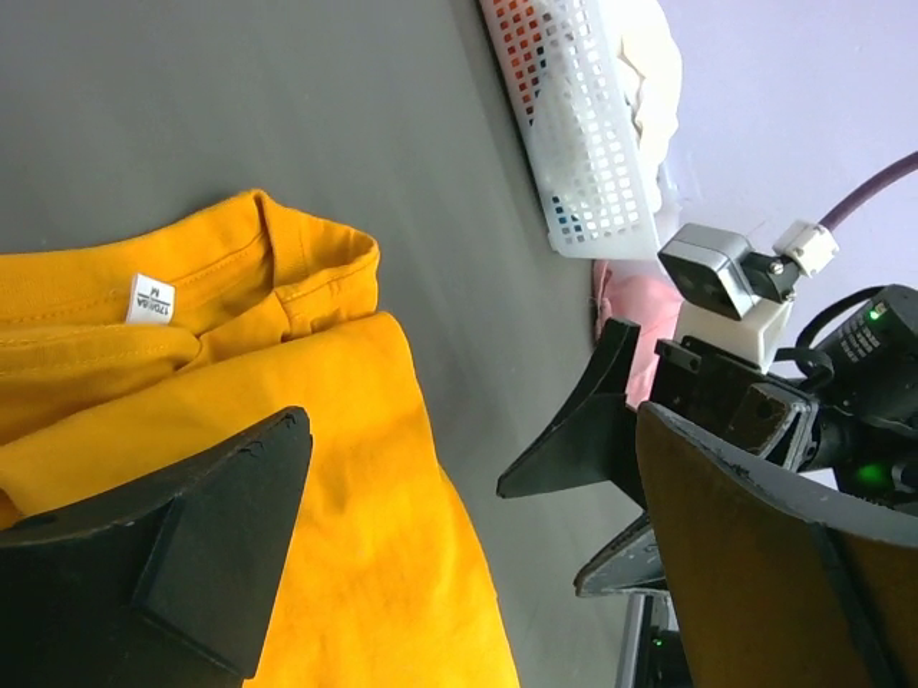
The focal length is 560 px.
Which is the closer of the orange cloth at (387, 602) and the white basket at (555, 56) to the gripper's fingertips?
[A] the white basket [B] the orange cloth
B

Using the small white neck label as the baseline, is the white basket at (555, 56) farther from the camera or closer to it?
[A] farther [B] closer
A

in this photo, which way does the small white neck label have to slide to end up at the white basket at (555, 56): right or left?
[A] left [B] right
B

